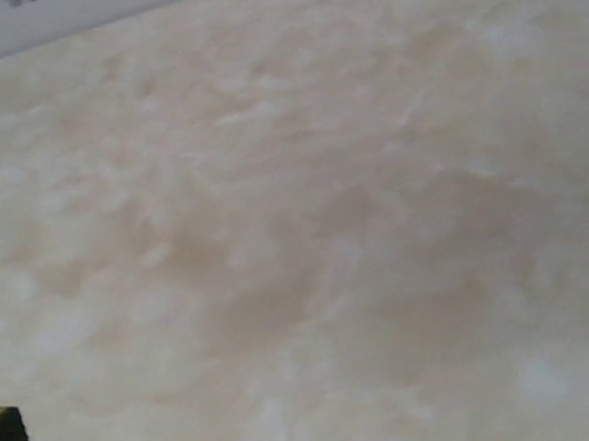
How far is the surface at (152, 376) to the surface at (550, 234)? 199 millimeters.
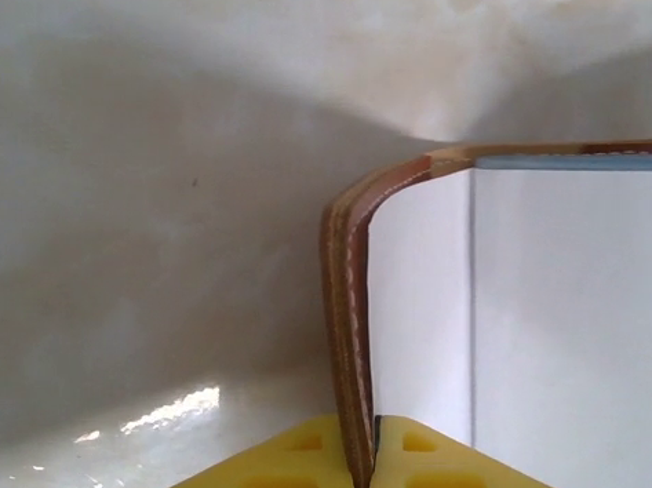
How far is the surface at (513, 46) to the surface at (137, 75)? 83 millimeters.
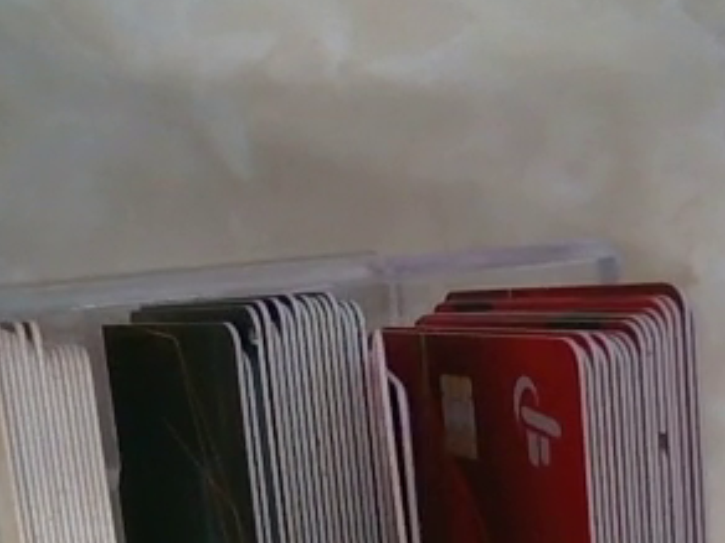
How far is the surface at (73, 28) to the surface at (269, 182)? 42 millimeters.
